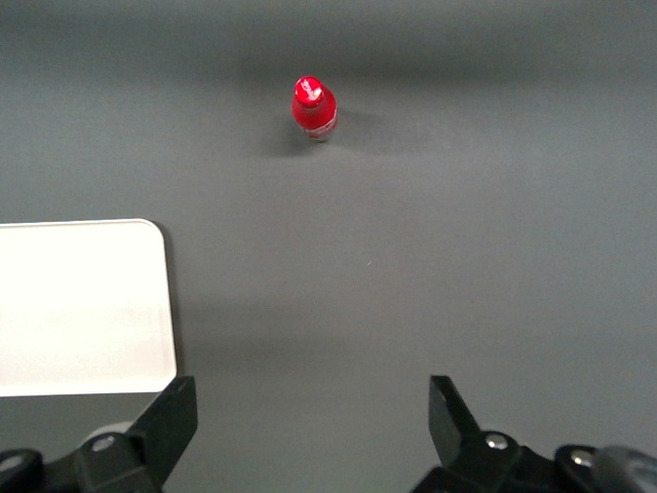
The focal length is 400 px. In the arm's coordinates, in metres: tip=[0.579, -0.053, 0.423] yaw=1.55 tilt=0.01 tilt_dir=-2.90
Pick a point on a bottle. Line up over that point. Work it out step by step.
Bottle: pixel (313, 102)
Where the gripper would land: (328, 248)
Error right in the picture ≈ -0.008 m
Error up in the picture ≈ 0.168 m
Picture right, in the arm's axes = (cos(yaw), sin(yaw)) = (cos(1.55), sin(1.55)) = (0.021, 1.000)
Picture up, in the arm's axes = (-sin(yaw), cos(yaw)) = (-1.000, 0.021)
Move = error right * picture right + error up * picture up = -0.008 * (0.021, 1.000) + 0.168 * (-1.000, 0.021) = (-0.168, -0.004) m
New position = tip + move = (0.579, -0.053) + (-0.168, -0.004) = (0.411, -0.057) m
Length of the move = sqrt((-0.168)^2 + (-0.004)^2) = 0.168 m
Lined up already (within 0.02 m)? 0.168 >= 0.02, so no
